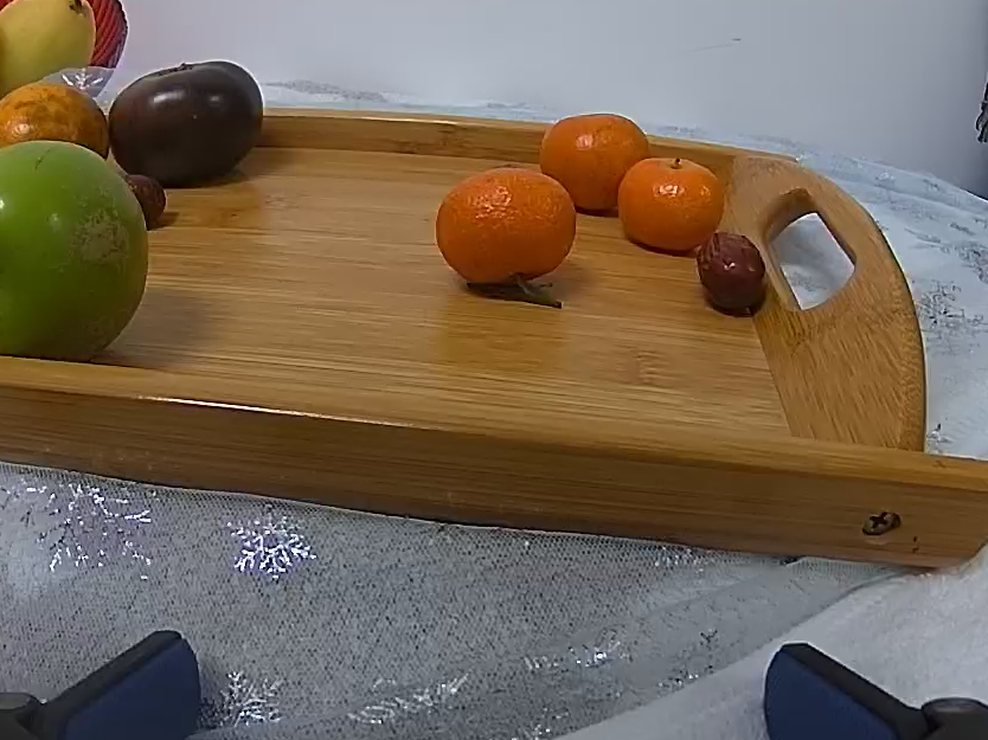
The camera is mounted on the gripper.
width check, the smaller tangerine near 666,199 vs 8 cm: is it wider Nope
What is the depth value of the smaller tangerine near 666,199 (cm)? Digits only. 28.7
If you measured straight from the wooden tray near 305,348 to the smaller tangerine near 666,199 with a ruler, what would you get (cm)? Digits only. 13.7
